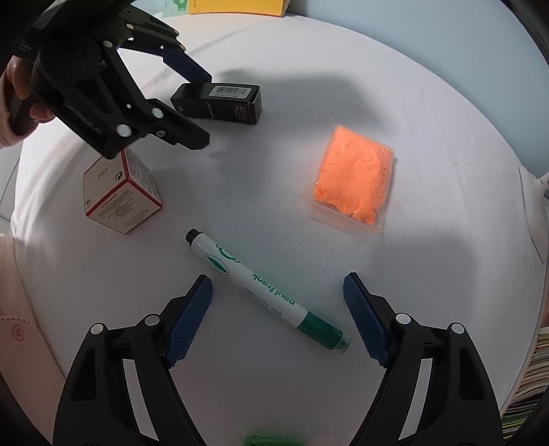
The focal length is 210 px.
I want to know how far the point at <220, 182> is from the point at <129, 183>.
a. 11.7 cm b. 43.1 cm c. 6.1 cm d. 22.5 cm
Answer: c
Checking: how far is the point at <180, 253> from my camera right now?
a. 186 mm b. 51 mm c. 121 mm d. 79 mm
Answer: c
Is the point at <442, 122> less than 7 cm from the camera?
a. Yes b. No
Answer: b
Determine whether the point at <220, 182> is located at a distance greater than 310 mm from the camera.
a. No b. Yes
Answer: a
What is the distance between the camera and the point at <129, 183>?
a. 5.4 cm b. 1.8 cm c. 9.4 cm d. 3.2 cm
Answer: c
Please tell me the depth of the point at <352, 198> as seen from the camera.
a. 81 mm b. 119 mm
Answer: b
